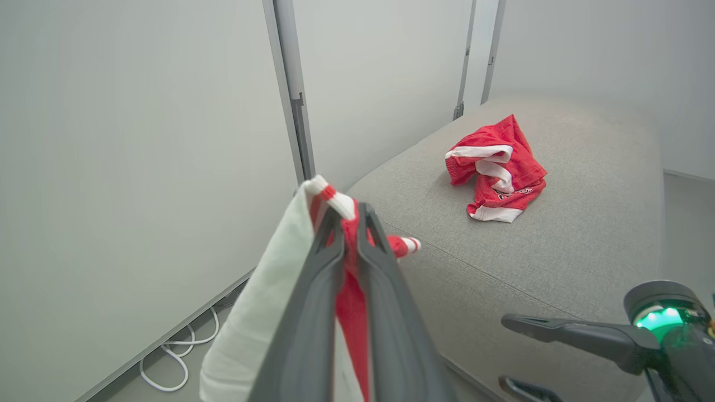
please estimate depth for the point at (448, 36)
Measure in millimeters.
1193 mm
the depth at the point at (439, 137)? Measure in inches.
30.9 in
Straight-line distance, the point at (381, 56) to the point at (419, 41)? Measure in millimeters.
246 mm
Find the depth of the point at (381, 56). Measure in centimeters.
90.4 cm
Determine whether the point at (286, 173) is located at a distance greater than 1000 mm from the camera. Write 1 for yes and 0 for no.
0
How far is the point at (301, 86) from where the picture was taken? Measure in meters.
0.708 m
